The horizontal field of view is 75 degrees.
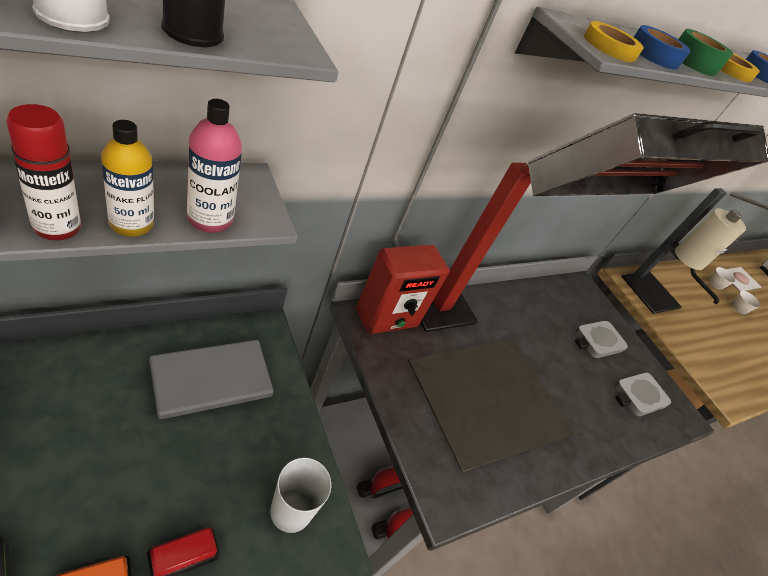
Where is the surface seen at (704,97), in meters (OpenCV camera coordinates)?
(0.953, -0.567, 1.497)

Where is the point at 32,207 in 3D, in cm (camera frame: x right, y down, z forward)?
(-51.1, -11.7, 73.2)

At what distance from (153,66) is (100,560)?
88.1cm

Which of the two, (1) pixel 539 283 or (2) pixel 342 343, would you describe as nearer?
(2) pixel 342 343

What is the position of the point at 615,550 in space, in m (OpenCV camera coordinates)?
(1.023, 1.159, 2.223)

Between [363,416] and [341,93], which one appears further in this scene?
[363,416]

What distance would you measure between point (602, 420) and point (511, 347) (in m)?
0.34

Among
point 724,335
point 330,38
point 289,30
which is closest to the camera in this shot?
point 289,30

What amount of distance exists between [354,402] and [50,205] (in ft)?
4.90

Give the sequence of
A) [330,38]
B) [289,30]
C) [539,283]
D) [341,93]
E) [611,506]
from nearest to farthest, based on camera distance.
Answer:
1. [289,30]
2. [330,38]
3. [341,93]
4. [539,283]
5. [611,506]

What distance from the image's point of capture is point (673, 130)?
813 millimetres

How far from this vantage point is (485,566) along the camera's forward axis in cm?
200.5

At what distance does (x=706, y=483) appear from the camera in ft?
8.64

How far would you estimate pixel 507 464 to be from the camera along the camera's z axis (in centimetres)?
131.3

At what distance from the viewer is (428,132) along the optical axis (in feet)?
3.89

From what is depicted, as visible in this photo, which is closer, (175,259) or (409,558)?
(175,259)

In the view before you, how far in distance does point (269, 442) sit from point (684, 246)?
1.62 meters

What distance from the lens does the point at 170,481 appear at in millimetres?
1042

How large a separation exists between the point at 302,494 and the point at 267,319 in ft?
1.59

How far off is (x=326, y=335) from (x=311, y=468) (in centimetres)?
71.6

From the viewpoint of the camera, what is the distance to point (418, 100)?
1.10 meters

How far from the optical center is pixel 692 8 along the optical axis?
1.21 meters

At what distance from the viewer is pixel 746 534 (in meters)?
2.50
